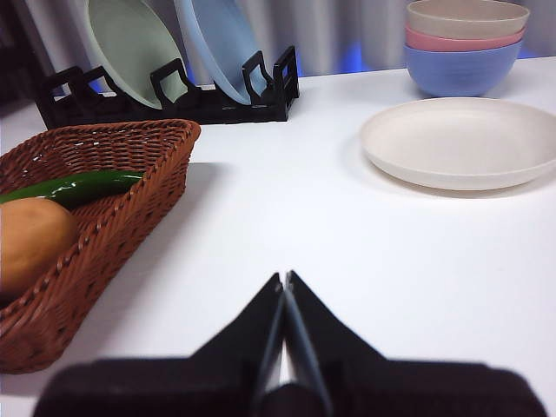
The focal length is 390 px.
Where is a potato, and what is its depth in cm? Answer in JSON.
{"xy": [30, 244], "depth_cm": 26.3}
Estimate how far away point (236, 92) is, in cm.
55.3
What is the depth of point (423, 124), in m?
0.48
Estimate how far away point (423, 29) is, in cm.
49.6
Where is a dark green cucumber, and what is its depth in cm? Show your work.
Position in the image: (74, 186)
Edge pixels: (68, 176), (75, 206)
Span in pixels = sqrt((75 - 68)**2 + (206 - 176)**2) = 31 px
Physical span ~ 3.0 cm
Distance = focal length * physical span / span in pixels = 390 * 3.0 / 31 = 37.7 cm
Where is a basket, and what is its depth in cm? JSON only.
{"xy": [165, 178], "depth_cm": 34.4}
